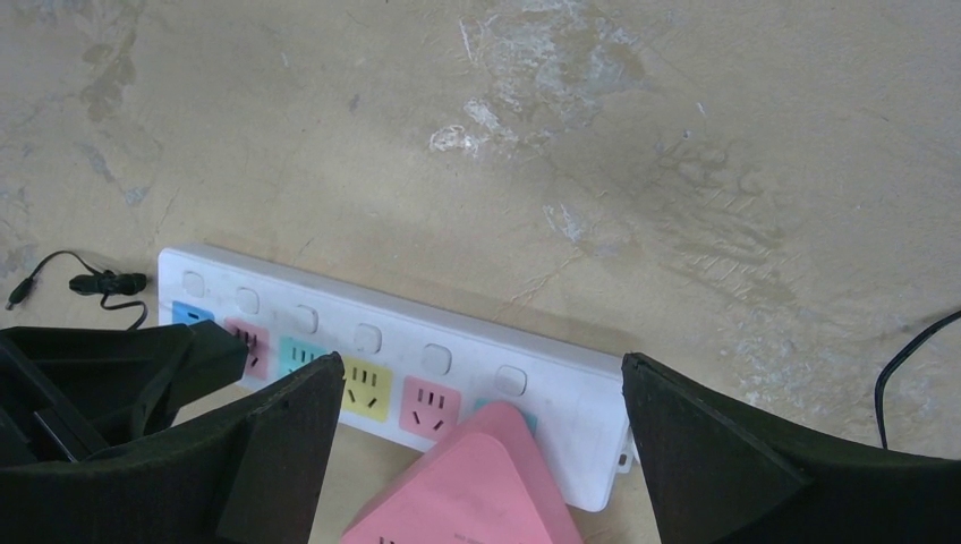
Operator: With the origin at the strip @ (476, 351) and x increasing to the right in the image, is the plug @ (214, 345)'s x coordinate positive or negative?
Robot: negative
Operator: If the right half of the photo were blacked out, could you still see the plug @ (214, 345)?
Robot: yes
